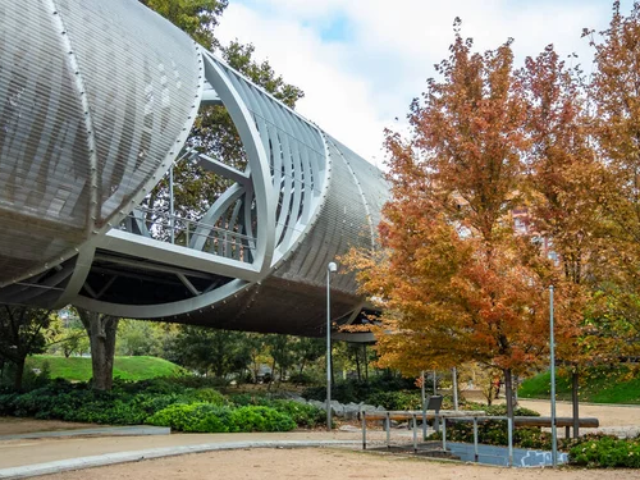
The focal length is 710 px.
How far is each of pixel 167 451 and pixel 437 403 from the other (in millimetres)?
6405

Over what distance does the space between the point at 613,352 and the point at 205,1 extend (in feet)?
75.3

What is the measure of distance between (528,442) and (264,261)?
394 inches

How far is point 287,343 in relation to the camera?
135ft

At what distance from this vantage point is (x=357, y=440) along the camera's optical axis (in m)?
17.7

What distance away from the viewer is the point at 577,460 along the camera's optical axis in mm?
12164

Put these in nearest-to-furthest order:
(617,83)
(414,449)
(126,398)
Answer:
(414,449)
(617,83)
(126,398)

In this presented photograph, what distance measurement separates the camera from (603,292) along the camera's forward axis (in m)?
17.0

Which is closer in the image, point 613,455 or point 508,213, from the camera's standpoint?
point 613,455

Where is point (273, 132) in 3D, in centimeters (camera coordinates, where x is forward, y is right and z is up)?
(2284, -149, 344)

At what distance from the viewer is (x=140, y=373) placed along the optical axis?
162 feet

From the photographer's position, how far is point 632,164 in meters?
16.6

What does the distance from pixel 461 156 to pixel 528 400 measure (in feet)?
87.3

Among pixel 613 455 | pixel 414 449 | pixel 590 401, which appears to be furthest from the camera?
pixel 590 401

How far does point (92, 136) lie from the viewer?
16000mm

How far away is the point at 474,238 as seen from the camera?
1532cm

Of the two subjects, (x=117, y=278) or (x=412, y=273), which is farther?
(x=117, y=278)

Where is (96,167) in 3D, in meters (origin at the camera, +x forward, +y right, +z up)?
(16.27, -5.07, 1.66)

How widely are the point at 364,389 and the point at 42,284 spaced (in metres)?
17.2

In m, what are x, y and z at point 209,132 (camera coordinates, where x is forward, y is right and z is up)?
(32.25, -4.99, 4.85)

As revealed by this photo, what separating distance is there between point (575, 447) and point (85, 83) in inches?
490

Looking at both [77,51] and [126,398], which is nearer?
[77,51]

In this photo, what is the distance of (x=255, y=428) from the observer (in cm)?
1927
